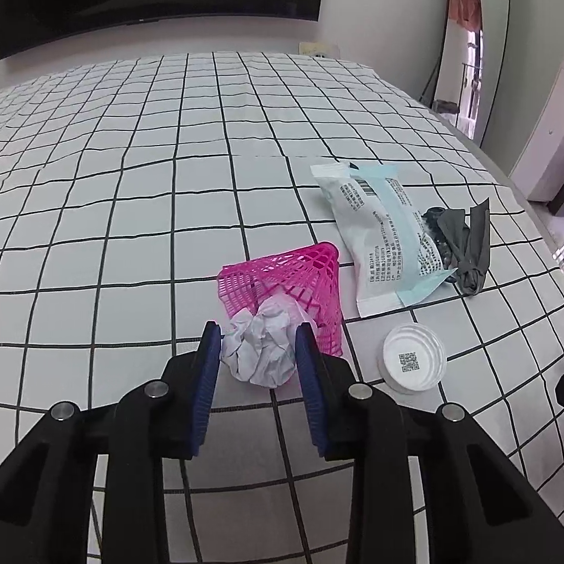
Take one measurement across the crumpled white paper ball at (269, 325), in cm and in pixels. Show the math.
True size ≈ 4.0 cm
Opposite edges: (248, 382), (282, 293)
Apparent size = √((282 − 248)² + (382 − 293)²) = 95 px
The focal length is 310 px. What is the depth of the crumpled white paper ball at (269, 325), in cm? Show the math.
Depth = focal length × true size ÷ apparent size = 310 × 4.0 ÷ 95 = 13.1 cm
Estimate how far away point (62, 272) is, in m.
0.17
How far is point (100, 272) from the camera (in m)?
0.18
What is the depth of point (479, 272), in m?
0.17
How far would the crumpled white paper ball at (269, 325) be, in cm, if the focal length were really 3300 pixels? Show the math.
Depth = focal length × true size ÷ apparent size = 3300 × 4.0 ÷ 95 = 138.9 cm
